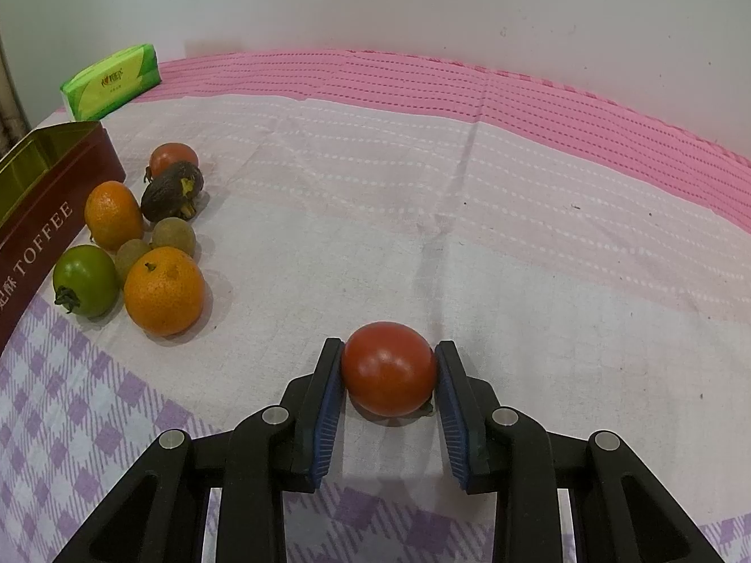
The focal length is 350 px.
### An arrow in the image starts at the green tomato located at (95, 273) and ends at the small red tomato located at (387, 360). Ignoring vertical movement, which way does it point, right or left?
Right.

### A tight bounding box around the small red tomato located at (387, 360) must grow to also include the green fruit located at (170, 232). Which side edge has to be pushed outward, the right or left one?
Left.

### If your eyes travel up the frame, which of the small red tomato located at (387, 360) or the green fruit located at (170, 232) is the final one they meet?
The green fruit.

